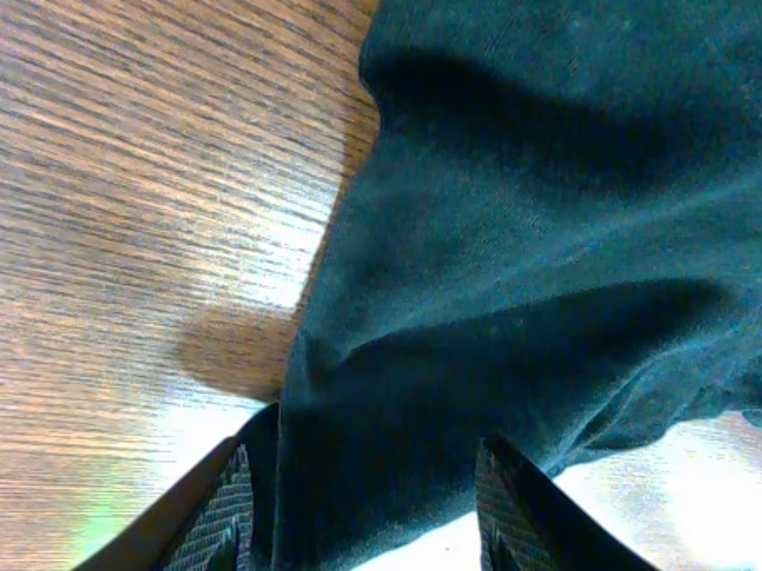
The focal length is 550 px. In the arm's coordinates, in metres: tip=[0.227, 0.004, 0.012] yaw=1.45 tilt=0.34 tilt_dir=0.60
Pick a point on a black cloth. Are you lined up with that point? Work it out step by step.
Black cloth: pixel (585, 221)
Going straight down, the gripper lands at: (338, 362)
Offset right in the image ~ 0.044 m
Offset up in the image ~ 0.033 m
Image right, in the arm's axes = (cos(yaw), sin(yaw)) = (cos(1.45), sin(1.45)) = (0.121, 0.993)
Image up, in the arm's axes = (-sin(yaw), cos(yaw)) = (-0.993, 0.121)
Move = offset right * image right + offset up * image up = 0.044 * (0.121, 0.993) + 0.033 * (-0.993, 0.121) = (-0.027, 0.048) m
Goal = tip + move = (0.227, 0.004) + (-0.027, 0.048) = (0.200, 0.052) m
Distance to move = sqrt((-0.027)**2 + 0.048**2) = 0.055 m
Lined up (within 0.02 m)? 0.055 >= 0.02, so no
